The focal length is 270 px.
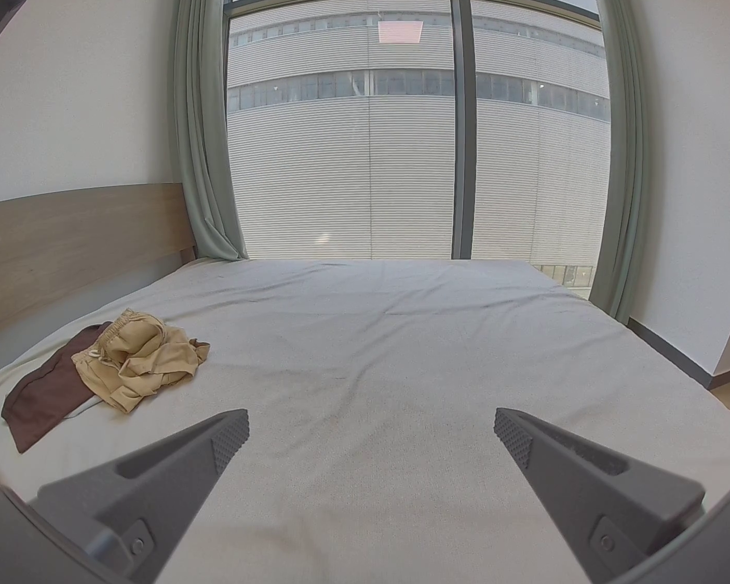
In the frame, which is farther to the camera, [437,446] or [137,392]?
[137,392]

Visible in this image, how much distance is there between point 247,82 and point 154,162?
71.0 cm

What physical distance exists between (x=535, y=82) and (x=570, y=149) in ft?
1.417

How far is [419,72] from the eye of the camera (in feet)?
4.005

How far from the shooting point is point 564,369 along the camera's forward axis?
50.4cm

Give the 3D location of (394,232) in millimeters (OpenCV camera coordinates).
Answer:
(171, -348, 1543)

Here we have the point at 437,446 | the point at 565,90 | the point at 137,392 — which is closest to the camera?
the point at 437,446

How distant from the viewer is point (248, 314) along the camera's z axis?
0.818 m

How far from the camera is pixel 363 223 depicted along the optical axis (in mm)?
1530

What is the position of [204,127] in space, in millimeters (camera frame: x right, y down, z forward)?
(-885, -888, 1188)

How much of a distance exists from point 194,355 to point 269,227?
113.2 cm

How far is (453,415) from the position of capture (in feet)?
1.412

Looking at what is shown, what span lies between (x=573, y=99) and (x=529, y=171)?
56.4cm

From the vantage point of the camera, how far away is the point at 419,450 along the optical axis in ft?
1.210

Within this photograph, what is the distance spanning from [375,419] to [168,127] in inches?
71.69

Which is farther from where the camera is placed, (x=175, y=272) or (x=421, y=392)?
(x=175, y=272)

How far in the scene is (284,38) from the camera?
3.792 ft

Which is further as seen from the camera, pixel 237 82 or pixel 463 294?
pixel 237 82

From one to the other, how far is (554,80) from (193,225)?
2.250m

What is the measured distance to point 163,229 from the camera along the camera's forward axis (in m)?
1.228

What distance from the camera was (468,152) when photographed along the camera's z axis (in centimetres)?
123.4

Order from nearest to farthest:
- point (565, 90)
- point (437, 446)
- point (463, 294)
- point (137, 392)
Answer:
point (437, 446)
point (137, 392)
point (463, 294)
point (565, 90)

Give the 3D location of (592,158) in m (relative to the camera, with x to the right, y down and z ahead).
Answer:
(1.350, -0.772, 1.171)
